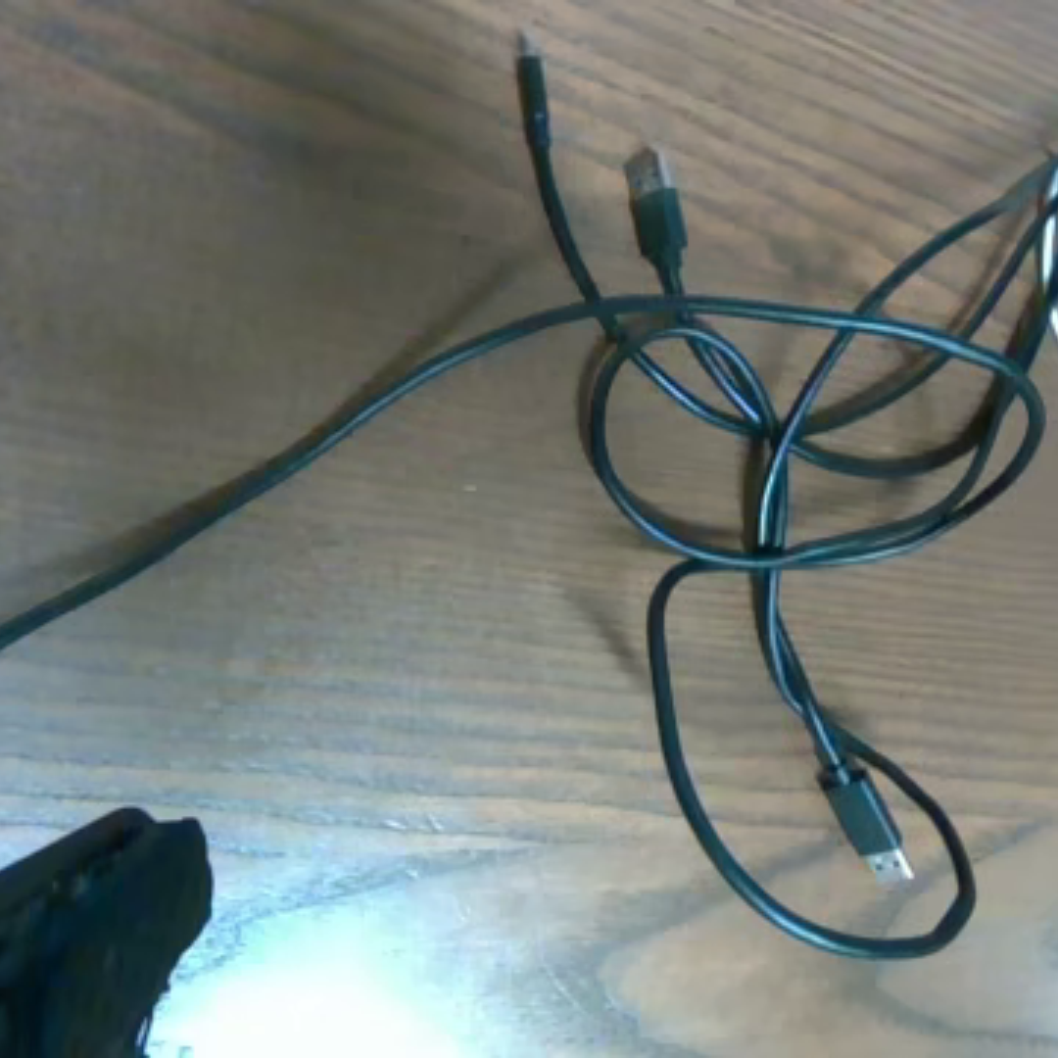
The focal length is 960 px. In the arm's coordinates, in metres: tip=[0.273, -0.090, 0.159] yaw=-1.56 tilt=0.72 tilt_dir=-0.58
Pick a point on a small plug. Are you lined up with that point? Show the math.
Small plug: pixel (871, 833)
Where the gripper would land, going straight down: (352, 734)
Error right in the picture ≈ 0.163 m
Error up in the picture ≈ -0.036 m
Picture right, in the arm's axes = (cos(yaw), sin(yaw)) = (cos(-1.56), sin(-1.56)) = (0.011, -1.000)
Picture up, in the arm's axes = (-sin(yaw), cos(yaw)) = (1.000, 0.011)
Move = error right × picture right + error up × picture up = 0.163 × (0.011, -1.000) + (-0.036) × (1.000, 0.011) = (-0.034, -0.163) m
Target = tip + move = (0.273, -0.090) + (-0.034, -0.163) = (0.239, -0.253) m
Distance to move = √((-0.034)² + (-0.163)²) = 0.167 m
Lined up (within 0.02 m)? 0.167 ≥ 0.02, so no
